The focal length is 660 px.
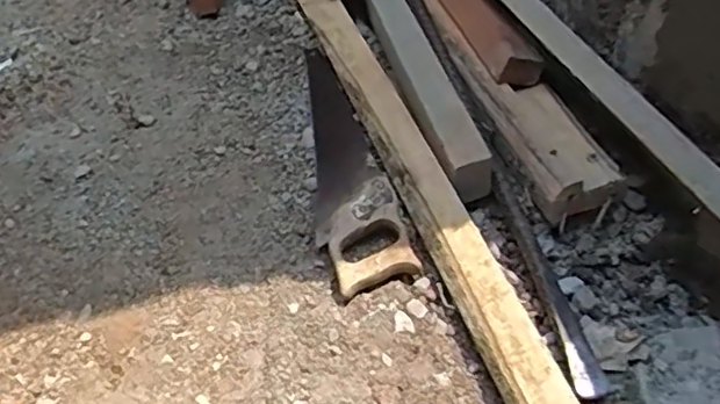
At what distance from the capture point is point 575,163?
0.744m

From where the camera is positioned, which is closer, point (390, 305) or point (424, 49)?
point (390, 305)

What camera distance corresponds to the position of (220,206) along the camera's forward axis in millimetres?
789

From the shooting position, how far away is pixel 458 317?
67.9 centimetres

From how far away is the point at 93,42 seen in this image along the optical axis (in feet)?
3.328

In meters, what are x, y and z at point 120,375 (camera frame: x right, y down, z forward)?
(-0.237, 0.171, 0.652)

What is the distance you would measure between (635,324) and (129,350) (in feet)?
1.763

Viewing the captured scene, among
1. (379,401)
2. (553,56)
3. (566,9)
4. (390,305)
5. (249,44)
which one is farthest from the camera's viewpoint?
(249,44)

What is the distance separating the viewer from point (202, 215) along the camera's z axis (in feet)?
2.549

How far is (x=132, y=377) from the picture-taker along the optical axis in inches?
25.65

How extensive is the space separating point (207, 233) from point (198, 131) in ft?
0.547

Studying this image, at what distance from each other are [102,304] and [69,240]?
3.79 inches

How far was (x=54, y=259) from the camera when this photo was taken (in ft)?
2.402

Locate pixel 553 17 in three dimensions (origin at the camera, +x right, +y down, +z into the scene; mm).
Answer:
(237, -226, 810)

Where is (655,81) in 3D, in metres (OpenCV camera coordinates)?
(0.340, -0.138, 0.760)

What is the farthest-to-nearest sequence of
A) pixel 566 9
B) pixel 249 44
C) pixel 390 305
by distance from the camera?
pixel 249 44 > pixel 566 9 > pixel 390 305

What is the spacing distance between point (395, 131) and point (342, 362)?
0.976 ft

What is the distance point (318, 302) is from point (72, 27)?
671mm

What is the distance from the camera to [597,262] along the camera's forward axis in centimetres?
77.4

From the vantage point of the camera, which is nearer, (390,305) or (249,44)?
(390,305)

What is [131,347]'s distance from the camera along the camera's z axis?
67.1 centimetres

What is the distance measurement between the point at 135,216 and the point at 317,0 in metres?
0.461
